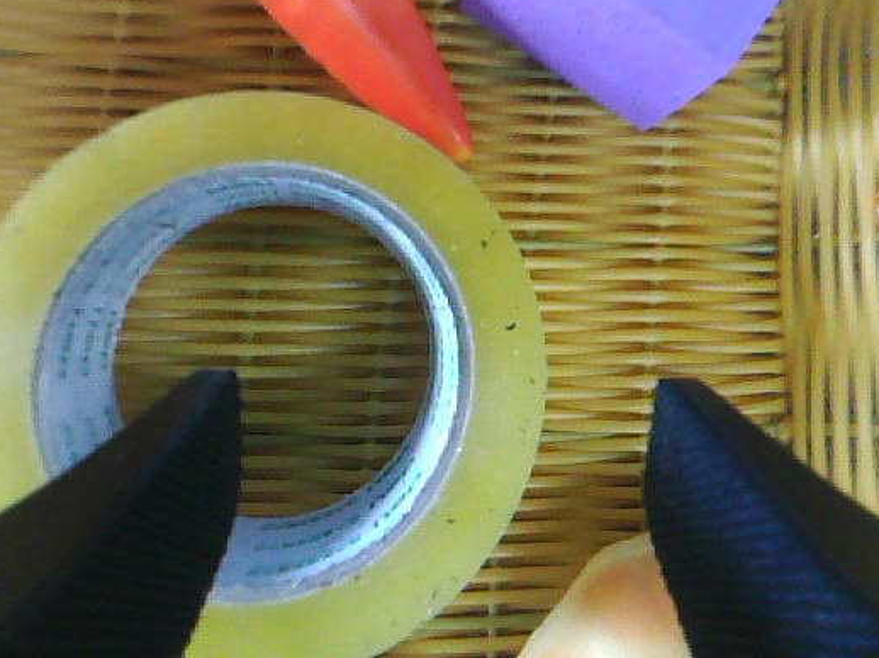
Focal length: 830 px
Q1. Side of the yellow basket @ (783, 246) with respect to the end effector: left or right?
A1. right

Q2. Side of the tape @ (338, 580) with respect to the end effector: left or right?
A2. left

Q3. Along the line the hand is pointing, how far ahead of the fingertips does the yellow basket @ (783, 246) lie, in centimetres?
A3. 11.3

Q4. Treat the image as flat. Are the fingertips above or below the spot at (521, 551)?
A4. above

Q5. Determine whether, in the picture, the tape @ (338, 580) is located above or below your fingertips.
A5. below

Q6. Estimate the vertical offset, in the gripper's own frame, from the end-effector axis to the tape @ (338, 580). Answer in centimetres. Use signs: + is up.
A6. -4.7

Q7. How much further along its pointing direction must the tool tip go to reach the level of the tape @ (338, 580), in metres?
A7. 0.027

